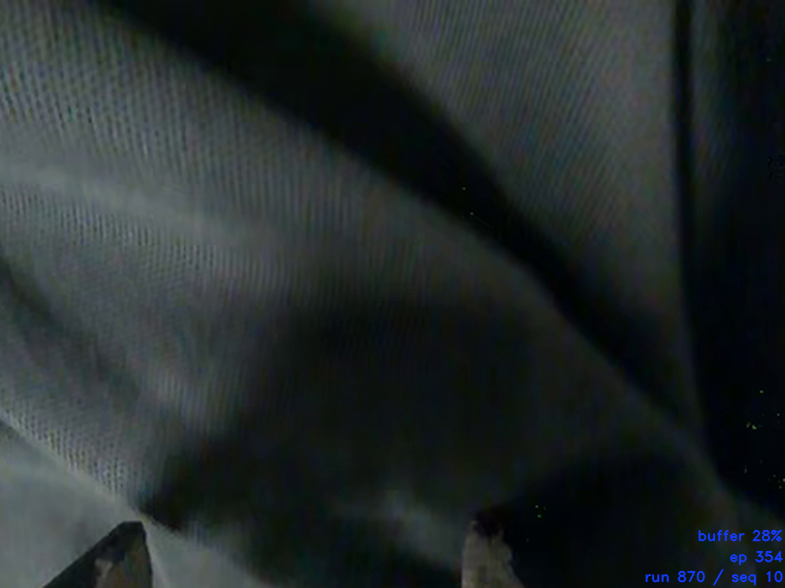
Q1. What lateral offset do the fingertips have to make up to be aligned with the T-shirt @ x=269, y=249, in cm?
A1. 0.4 centimeters left

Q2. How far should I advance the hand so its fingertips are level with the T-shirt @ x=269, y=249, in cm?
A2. 0.9 centimeters

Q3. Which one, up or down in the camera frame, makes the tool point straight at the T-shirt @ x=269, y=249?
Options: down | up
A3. up

